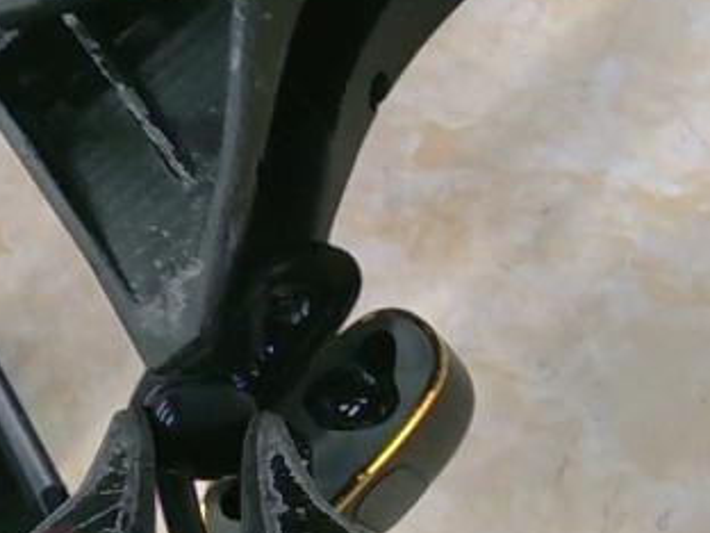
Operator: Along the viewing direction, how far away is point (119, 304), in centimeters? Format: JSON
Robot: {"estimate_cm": 16.9}
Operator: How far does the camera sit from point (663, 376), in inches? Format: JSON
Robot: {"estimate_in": 14.3}
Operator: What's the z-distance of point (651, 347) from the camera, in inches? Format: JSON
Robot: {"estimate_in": 14.6}
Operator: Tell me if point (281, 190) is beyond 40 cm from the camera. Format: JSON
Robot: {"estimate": false}
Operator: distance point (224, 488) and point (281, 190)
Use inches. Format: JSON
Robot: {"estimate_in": 2.6}
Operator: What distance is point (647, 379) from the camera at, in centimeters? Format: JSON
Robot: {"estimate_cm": 36.5}
